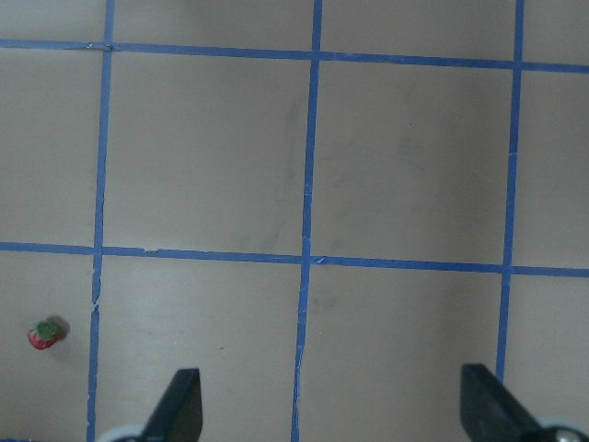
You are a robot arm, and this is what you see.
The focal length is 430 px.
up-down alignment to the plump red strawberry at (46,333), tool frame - 4.0 inches down
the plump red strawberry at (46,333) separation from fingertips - 17.3 inches
